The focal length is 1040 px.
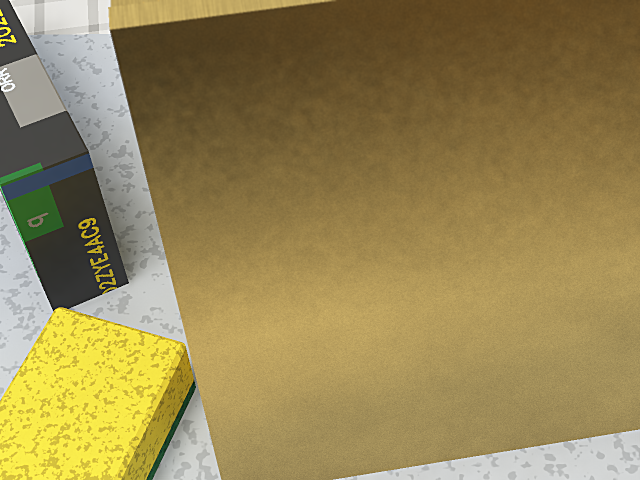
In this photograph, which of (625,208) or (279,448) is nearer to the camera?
(625,208)

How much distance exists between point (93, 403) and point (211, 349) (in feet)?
0.319

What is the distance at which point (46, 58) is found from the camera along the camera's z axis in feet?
1.910

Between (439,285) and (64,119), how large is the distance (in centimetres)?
18.3

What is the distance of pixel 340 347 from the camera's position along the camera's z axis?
344 millimetres

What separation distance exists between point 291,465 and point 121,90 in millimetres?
251

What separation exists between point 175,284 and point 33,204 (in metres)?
0.141

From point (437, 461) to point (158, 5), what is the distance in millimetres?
256

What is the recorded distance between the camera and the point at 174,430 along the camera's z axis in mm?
436

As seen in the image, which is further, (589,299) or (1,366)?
(1,366)

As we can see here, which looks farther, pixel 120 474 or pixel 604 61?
pixel 120 474

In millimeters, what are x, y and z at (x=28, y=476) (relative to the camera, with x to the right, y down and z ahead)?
(-109, 89, 390)

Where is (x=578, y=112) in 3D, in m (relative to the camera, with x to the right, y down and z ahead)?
(0.067, -0.033, 0.271)

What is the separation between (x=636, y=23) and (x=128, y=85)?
12.1 centimetres

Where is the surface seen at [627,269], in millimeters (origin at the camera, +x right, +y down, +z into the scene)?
(99, 9, 334)

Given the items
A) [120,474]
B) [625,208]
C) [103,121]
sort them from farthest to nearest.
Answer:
[103,121] → [120,474] → [625,208]

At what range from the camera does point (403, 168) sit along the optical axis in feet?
0.911

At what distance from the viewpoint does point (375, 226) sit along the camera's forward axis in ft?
0.970

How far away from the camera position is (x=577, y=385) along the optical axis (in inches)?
15.45

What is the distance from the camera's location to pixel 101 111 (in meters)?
0.556

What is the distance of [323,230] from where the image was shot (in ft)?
0.962

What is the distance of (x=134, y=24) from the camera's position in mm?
227

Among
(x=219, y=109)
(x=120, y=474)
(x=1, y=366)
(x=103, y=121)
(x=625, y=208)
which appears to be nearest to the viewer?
(x=219, y=109)
